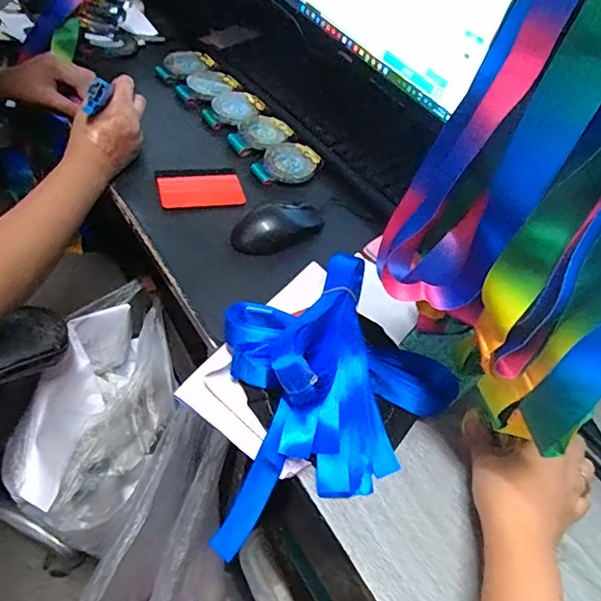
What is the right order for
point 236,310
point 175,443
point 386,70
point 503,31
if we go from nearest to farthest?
point 503,31 → point 236,310 → point 175,443 → point 386,70

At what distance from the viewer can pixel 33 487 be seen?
57.3cm

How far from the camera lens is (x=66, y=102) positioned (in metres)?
0.681

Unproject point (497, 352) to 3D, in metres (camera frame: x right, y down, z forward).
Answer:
(0.124, 0.033, 0.322)

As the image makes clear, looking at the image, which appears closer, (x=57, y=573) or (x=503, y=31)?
(x=503, y=31)

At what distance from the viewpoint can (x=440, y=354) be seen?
0.501 meters

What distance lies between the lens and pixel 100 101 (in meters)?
0.555

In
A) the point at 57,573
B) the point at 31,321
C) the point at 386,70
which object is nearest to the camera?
the point at 31,321

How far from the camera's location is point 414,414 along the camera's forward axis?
0.462m

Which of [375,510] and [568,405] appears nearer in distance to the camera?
[568,405]

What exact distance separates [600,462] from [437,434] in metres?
0.143

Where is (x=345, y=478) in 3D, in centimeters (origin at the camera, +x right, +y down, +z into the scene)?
(3.5, 14.2, 40.6)

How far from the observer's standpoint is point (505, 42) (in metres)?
0.284

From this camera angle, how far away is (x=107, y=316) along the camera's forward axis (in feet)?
2.186

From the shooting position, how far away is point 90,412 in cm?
65.5

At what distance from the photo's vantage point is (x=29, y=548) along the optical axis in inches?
36.63

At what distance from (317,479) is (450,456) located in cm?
12.5

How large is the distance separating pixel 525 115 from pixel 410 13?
454mm

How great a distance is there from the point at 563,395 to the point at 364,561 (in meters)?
0.195

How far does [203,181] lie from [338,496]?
1.318 feet

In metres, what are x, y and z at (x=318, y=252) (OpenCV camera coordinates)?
(0.022, -0.058, 0.611)

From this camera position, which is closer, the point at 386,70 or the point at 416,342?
the point at 416,342

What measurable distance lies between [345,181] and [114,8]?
419mm
